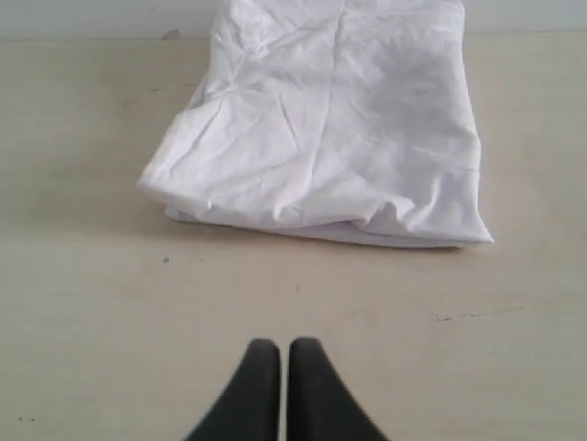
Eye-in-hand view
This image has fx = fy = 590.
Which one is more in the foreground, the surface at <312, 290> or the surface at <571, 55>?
surface at <312, 290>
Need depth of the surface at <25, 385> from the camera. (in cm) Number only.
31.9
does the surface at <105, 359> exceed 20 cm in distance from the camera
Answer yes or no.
Yes
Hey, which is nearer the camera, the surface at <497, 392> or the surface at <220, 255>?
surface at <497, 392>
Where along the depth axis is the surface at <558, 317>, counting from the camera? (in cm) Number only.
33.3
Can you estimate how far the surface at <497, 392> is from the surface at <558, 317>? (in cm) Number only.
6.6
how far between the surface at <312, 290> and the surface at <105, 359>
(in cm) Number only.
12.5
